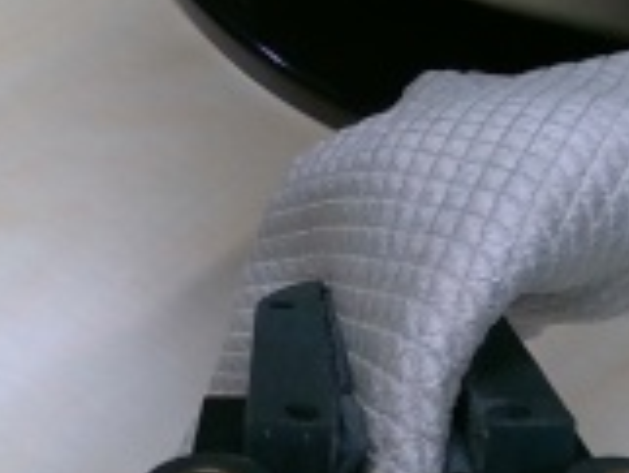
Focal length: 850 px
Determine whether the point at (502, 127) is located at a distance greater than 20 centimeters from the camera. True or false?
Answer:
False
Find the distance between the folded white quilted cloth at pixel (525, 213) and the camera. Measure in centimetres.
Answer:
9.2
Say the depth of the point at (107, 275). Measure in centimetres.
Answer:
18.9
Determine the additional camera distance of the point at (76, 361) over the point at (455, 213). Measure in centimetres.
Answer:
8.8
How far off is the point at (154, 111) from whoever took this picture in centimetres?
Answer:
20.5
